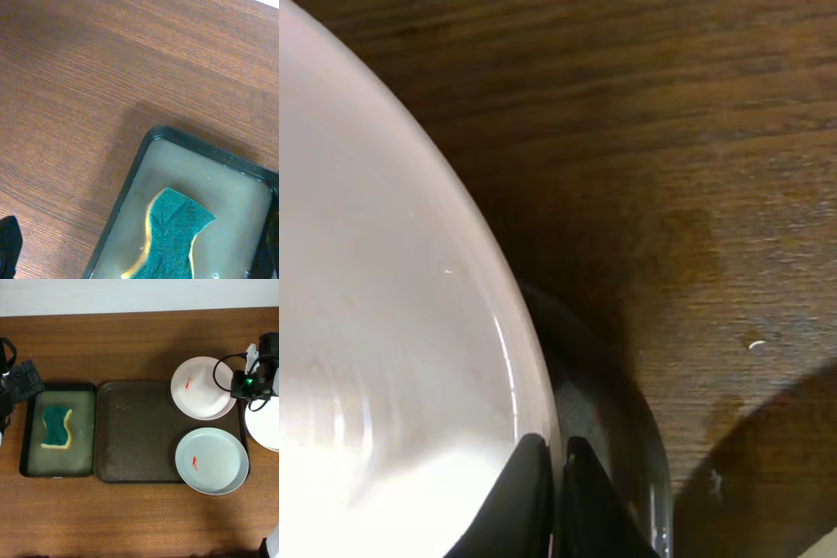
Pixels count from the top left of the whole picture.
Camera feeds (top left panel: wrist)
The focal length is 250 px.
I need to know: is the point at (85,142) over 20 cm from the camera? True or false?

true

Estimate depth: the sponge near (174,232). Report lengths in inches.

~11.0 in

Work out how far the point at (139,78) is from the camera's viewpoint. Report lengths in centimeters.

~36.3 cm

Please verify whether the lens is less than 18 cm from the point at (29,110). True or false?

false

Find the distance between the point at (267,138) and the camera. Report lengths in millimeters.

~344 mm

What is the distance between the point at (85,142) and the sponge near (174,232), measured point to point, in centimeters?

~15.8 cm

